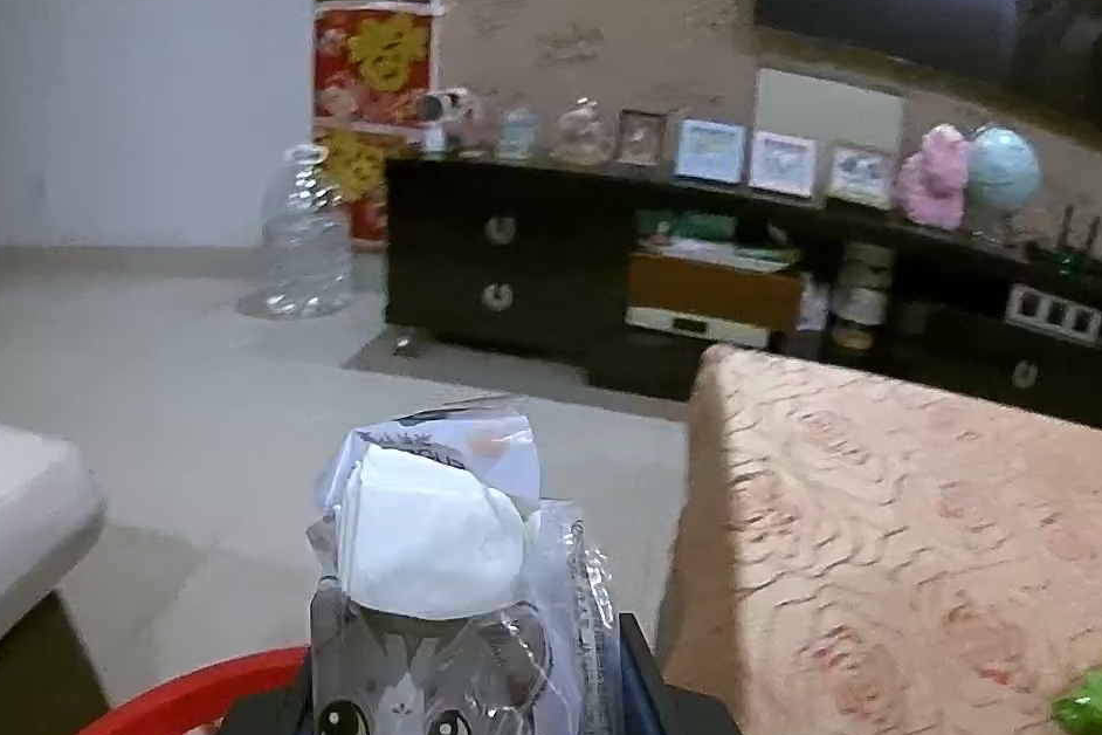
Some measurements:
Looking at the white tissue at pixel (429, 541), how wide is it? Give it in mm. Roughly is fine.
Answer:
27 mm
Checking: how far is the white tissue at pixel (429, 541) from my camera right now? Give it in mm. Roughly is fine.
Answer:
102 mm
